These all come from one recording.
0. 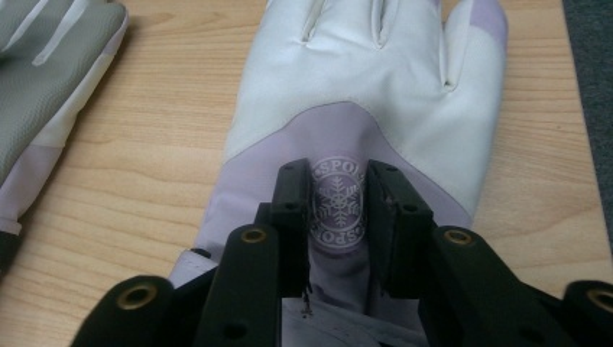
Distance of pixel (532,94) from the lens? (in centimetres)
Measured from the camera, pixel (532,94) is 14.5 centimeters away.
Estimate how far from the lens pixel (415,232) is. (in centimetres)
In camera coordinates, pixel (415,232) has a depth of 6.9 centimeters.
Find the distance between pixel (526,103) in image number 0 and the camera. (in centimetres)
Relative to the camera, pixel (526,103) in image number 0 sits at a depth of 14.4 centimeters.
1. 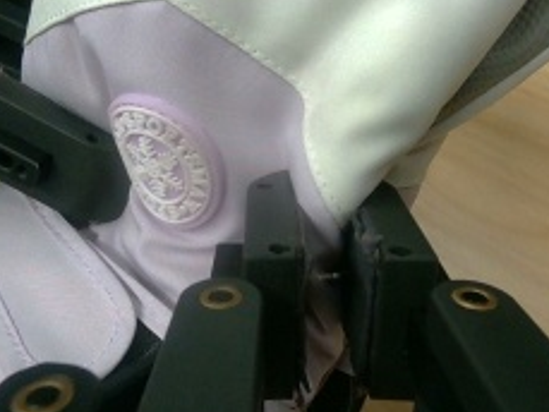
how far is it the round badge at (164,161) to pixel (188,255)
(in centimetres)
The segment joining the round badge at (164,161) and pixel (188,255) has a length of 2.3 centimeters.
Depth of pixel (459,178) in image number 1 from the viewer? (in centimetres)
The distance from the camera to pixel (459,178) in image number 1 is 28.2 centimeters.
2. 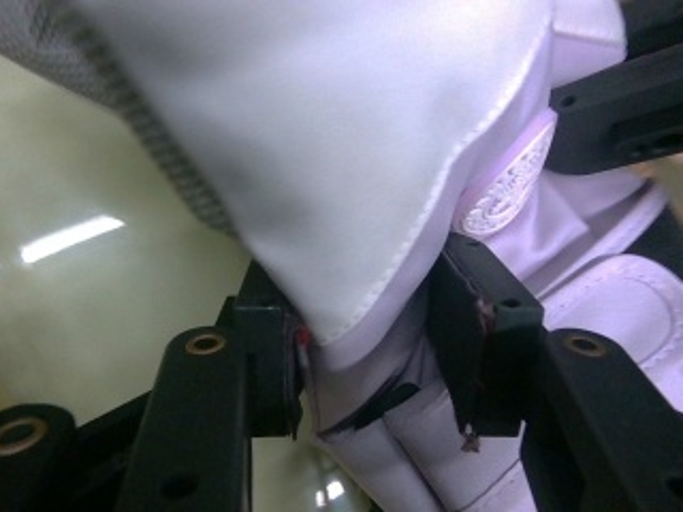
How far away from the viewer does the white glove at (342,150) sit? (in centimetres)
The distance between the camera and the white glove at (342,150) comes out to 7.1 centimeters.
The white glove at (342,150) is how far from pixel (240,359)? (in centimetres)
The straight-line distance between pixel (240,359) and the white glove at (342,150) is 3.4 centimeters.
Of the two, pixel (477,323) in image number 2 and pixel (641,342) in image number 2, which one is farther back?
Looking at pixel (477,323) in image number 2 and pixel (641,342) in image number 2, the one further back is pixel (641,342) in image number 2.
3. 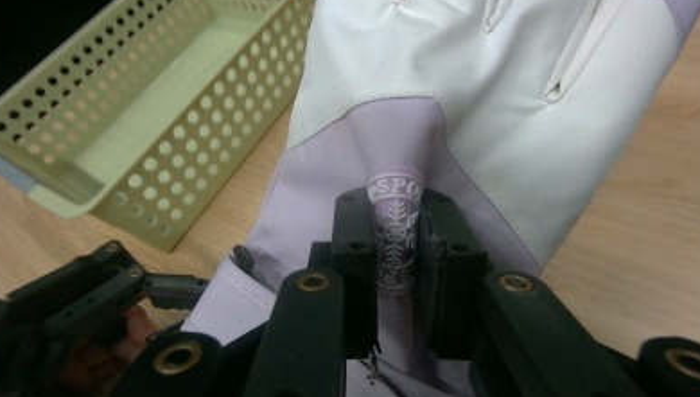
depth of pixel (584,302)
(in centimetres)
Pixel (584,302) appears at a camera distance of 21.4 centimeters.
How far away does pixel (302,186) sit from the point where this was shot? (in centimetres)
Measured from the camera, pixel (302,186) is 11.3 centimeters away.
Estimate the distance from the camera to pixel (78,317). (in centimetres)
The z-distance from the camera to pixel (78,317) is 18.8 centimeters.
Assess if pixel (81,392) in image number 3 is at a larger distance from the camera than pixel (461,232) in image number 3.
yep
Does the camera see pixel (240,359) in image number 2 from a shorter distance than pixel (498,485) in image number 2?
yep
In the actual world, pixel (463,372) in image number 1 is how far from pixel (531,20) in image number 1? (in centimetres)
The estimated distance from pixel (531,20) in image number 1 to pixel (463,372) in image number 1 is 5.9 centimeters.
